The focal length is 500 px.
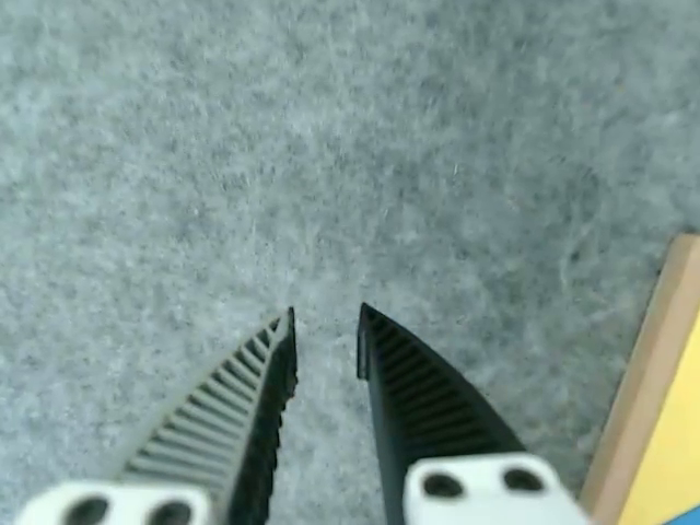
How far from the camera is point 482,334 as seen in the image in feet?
0.50

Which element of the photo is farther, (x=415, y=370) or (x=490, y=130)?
(x=490, y=130)

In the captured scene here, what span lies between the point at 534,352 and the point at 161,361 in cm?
11.4

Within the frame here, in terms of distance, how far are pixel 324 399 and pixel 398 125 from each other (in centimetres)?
8.6

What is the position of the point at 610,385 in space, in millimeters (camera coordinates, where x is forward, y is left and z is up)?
(156, -85, -40)

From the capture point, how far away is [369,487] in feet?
0.53

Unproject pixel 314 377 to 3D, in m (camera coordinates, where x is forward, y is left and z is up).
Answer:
(0.153, 0.007, -0.037)

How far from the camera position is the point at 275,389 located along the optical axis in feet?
0.34

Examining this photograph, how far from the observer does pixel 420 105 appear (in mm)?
142

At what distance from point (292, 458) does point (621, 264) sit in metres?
0.12

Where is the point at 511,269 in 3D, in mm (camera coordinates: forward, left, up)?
(149, -51, -4)

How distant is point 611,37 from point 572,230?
0.06 meters

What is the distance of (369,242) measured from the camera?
0.14 metres

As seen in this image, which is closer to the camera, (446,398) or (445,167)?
(446,398)

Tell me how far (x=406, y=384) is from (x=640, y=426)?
3.74 inches

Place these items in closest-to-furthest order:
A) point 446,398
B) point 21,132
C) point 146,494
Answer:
point 146,494 → point 446,398 → point 21,132

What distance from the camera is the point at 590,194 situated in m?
0.15

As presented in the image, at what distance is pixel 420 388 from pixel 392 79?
87 millimetres

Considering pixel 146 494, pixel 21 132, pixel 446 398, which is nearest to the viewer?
pixel 146 494

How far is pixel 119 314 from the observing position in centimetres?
14.7

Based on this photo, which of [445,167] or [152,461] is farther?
[445,167]

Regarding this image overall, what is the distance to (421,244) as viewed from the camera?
146 mm

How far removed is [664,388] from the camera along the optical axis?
0.15m
